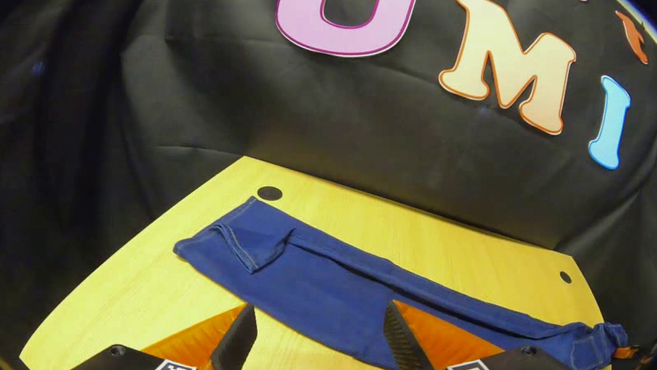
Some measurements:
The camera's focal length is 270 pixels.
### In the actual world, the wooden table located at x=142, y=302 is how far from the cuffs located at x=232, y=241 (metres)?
0.185

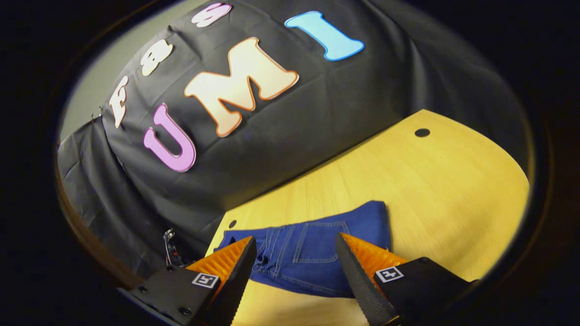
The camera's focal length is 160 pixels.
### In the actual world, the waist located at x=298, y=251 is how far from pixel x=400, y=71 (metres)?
0.815

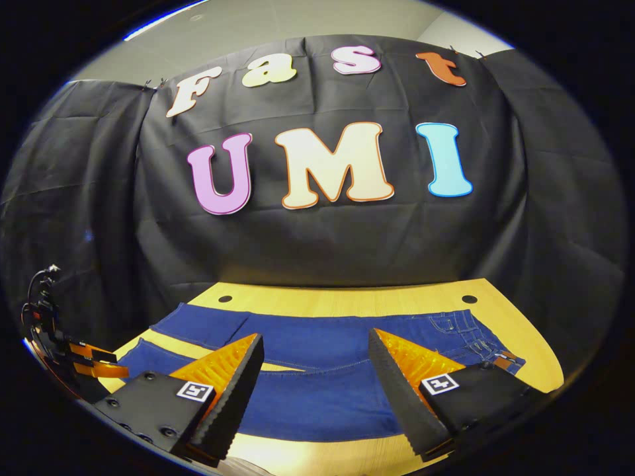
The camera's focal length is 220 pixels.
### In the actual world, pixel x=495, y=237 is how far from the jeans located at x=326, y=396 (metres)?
0.847

